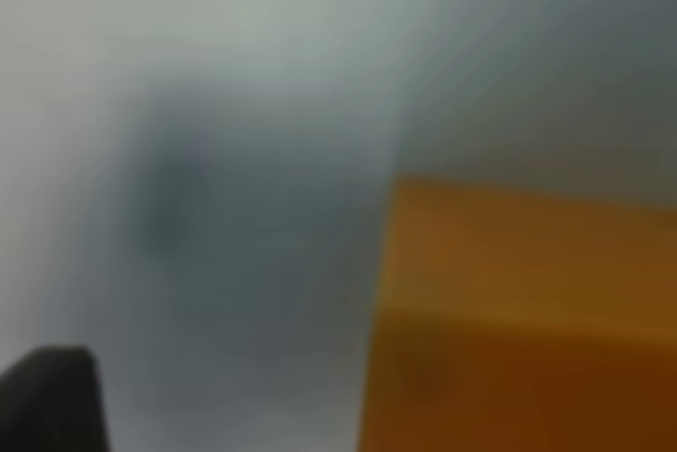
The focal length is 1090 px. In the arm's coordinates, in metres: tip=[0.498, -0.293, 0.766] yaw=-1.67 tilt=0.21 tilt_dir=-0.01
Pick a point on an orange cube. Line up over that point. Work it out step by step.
Orange cube: at (566, 383)
Where the gripper would land: (486, 398)
Error right in the image ≈ 0.007 m
Error up in the image ≈ 0.013 m
Image right, in the arm's axes = (cos(yaw), sin(yaw)) = (cos(-1.67), sin(-1.67)) = (-0.099, -0.995)
Image up, in the arm's axes = (-sin(yaw), cos(yaw)) = (0.995, -0.099)
Move = error right × image right + error up × image up = 0.007 × (-0.099, -0.995) + 0.013 × (0.995, -0.099) = (0.012, -0.008) m
New position = tip + move = (0.498, -0.293) + (0.012, -0.008) = (0.510, -0.301) m
Distance to move = √(0.012² + (-0.008)²) = 0.014 m
Lined up before moving (within 0.02 m)? 0.014 < 0.02, so yes
